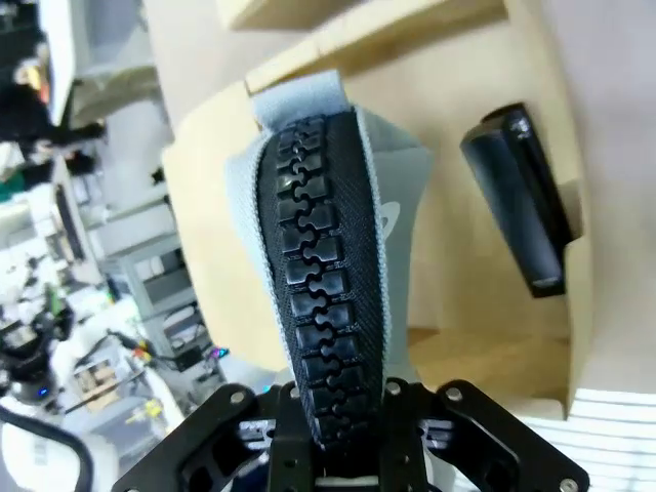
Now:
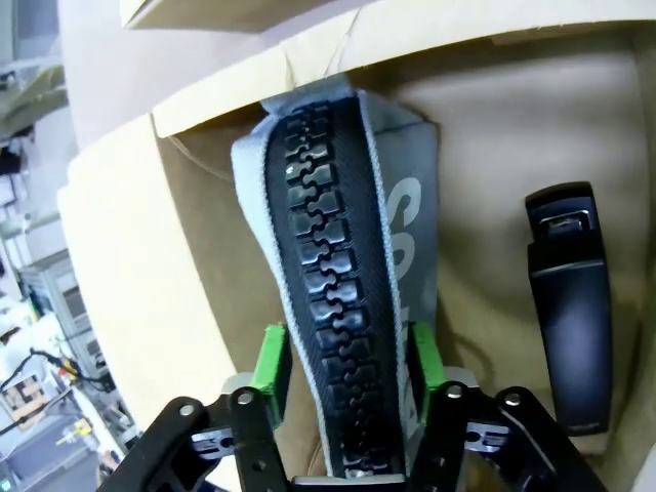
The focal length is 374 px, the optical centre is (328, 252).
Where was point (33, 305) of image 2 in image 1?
[110, 292]
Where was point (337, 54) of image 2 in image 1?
[342, 38]
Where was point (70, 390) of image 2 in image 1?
[143, 371]
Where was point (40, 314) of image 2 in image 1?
[117, 298]
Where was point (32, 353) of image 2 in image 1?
[108, 333]
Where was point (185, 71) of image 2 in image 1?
[260, 61]
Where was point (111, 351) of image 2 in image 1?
[200, 272]
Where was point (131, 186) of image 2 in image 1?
[230, 128]
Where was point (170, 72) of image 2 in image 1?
[249, 63]
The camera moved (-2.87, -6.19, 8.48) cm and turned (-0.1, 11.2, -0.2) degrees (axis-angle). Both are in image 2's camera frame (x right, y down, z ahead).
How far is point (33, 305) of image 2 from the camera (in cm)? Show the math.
Match in image 1: (110, 292)
Lens distortion: too large to triangulate
Depth by eye ≈ 158.2 cm
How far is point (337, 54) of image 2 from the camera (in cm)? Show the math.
Match in image 1: (342, 38)
Lens distortion: too large to triangulate
Depth by eye ≈ 8.9 cm
